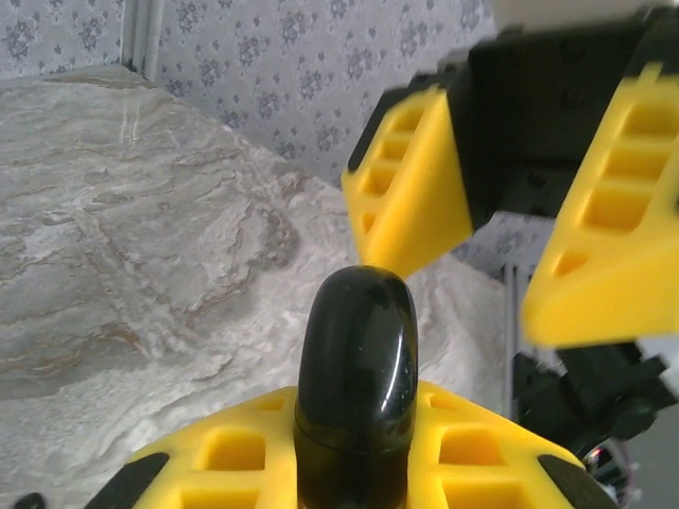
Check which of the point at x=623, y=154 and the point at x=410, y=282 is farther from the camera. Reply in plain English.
the point at x=410, y=282
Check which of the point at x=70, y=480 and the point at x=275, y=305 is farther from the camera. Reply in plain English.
the point at x=275, y=305
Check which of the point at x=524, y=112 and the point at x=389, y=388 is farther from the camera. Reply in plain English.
the point at x=524, y=112
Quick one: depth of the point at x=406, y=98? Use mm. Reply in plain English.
The point at x=406, y=98 sits about 139 mm away.
